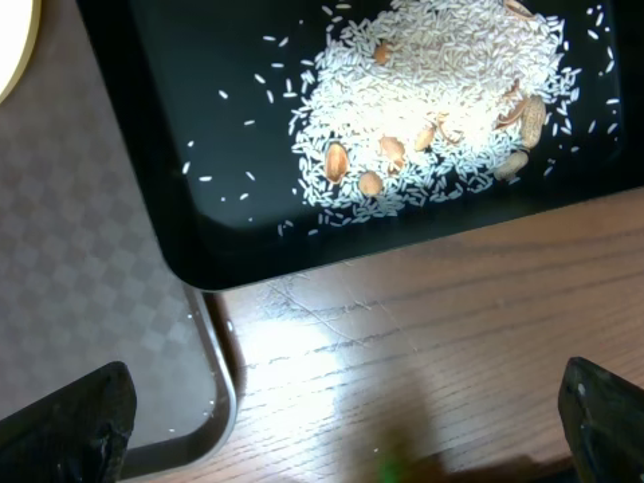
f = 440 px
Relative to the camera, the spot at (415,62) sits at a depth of 23.2cm.
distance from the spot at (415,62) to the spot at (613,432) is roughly 20.5cm
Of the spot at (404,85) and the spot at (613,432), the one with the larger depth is the spot at (404,85).
